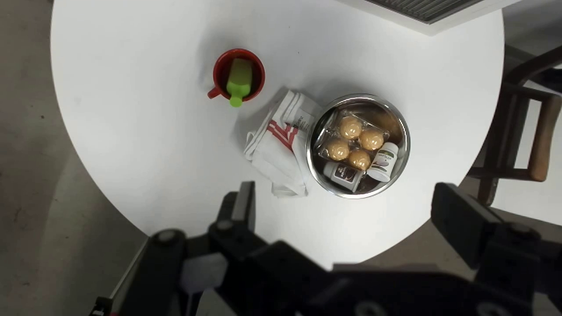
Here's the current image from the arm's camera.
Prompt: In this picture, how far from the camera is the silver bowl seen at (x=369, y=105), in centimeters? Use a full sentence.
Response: Looking through the camera, the silver bowl seen at (x=369, y=105) is about 61 cm away.

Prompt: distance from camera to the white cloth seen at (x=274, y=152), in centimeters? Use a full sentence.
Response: The white cloth seen at (x=274, y=152) appears at a camera distance of 65 cm.

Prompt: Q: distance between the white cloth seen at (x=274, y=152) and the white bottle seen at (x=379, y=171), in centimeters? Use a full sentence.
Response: Taking depth into account, the white cloth seen at (x=274, y=152) and the white bottle seen at (x=379, y=171) are 21 cm apart.

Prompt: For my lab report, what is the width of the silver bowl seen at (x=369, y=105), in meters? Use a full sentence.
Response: The silver bowl seen at (x=369, y=105) is roughly 0.19 m across.

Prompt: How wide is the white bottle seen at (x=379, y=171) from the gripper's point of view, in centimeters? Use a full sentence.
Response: A grasp on the white bottle seen at (x=379, y=171) requires a jaw opening of about 4 cm.

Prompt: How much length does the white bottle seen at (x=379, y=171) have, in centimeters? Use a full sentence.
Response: Measured end to end, the white bottle seen at (x=379, y=171) is approximately 8 cm.

